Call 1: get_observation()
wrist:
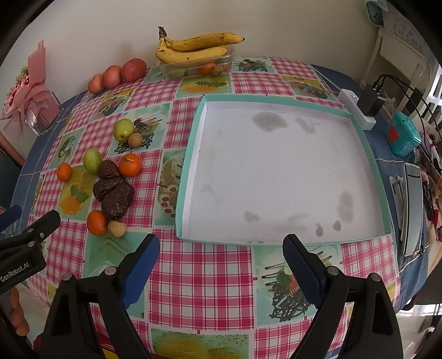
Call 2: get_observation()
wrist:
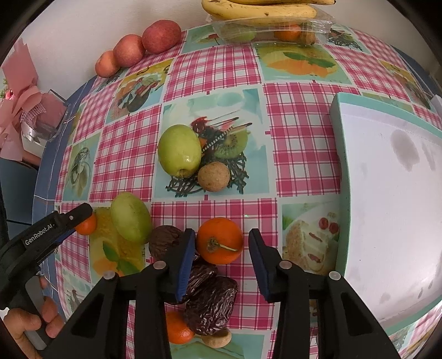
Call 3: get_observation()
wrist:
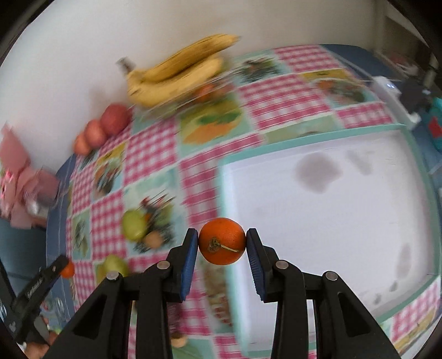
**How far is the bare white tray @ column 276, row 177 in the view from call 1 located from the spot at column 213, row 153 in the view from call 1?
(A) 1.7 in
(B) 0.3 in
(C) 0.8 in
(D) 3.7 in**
D

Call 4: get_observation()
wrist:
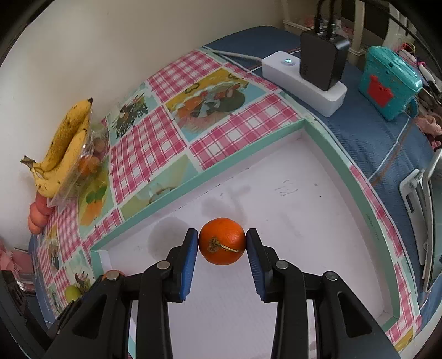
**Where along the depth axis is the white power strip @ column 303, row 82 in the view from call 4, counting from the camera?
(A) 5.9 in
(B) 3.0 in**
A

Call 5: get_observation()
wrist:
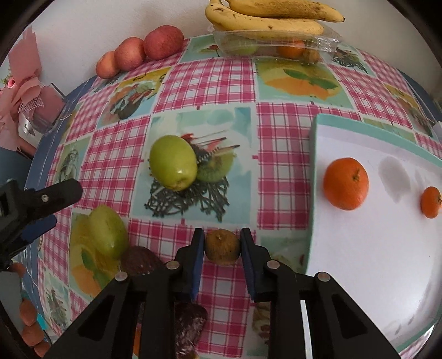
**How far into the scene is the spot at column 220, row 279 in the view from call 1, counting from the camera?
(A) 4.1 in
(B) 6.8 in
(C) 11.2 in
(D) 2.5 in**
B

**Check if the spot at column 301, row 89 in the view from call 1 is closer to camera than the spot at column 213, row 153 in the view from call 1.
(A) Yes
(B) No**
B

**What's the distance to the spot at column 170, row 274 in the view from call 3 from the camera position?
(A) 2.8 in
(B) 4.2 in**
A

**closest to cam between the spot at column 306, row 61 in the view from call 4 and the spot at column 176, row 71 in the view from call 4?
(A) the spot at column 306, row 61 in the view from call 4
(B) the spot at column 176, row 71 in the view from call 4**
A

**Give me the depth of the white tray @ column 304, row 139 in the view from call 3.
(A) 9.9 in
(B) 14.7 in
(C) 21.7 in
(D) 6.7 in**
D

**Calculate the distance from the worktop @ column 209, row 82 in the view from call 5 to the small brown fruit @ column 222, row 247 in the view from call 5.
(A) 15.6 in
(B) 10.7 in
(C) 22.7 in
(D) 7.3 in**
D

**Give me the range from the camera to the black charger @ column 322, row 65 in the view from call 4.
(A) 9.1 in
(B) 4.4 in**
B

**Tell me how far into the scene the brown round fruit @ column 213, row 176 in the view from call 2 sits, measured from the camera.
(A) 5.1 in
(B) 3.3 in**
A

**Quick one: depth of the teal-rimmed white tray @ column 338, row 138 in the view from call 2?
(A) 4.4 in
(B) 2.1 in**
A

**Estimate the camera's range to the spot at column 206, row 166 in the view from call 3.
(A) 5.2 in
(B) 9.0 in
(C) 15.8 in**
B

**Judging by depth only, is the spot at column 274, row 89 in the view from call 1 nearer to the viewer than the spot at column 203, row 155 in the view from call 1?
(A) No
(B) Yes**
A

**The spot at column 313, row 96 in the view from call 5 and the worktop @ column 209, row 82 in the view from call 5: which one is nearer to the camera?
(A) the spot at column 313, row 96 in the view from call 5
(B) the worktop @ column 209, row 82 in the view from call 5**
A

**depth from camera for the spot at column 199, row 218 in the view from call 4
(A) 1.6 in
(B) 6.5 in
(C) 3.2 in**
B

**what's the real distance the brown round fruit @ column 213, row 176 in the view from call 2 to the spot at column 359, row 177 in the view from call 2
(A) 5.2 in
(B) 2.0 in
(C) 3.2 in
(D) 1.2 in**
A

